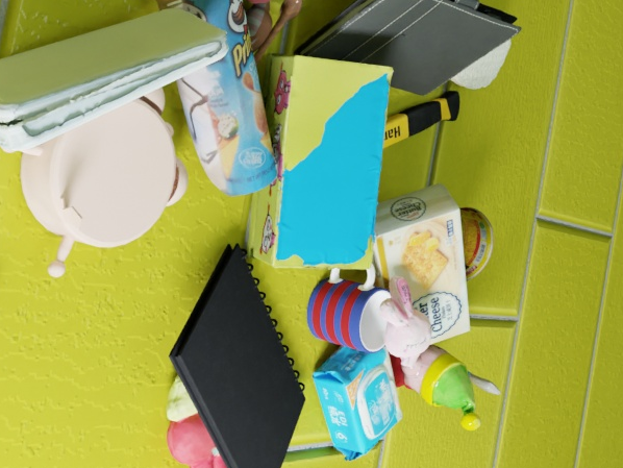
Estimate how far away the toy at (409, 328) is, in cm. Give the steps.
Edge pixels: (391, 281), (428, 347)
Real size ≈ 8.6 cm
Apparent size = √((428 − 391)² + (347 − 281)²) = 76 px
Focal length ≈ 960 px
Distance = focal length × real size ÷ apparent size = 960 × 8.6 ÷ 76 = 108.6 cm
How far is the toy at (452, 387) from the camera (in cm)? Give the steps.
Edge pixels: (391, 360), (479, 416)
Real size ≈ 13.5 cm
Apparent size = √((479 − 391)² + (416 − 360)²) = 104 px
Distance = focal length × real size ÷ apparent size = 960 × 13.5 ÷ 104 = 124.6 cm
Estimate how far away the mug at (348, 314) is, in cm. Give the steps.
Edge pixels: (373, 266), (373, 352)
Real size ≈ 9.9 cm
Apparent size = 352 − 266 = 86 px
Distance = focal length × real size ÷ apparent size = 960 × 9.9 ÷ 86 = 110.5 cm
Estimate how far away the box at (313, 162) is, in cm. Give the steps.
Edge pixels: (331, 59), (305, 268)
Real size ≈ 22.1 cm
Apparent size = √((331 − 305)² + (268 − 59)²) = 211 px
Distance = focal length × real size ÷ apparent size = 960 × 22.1 ÷ 211 = 100.5 cm
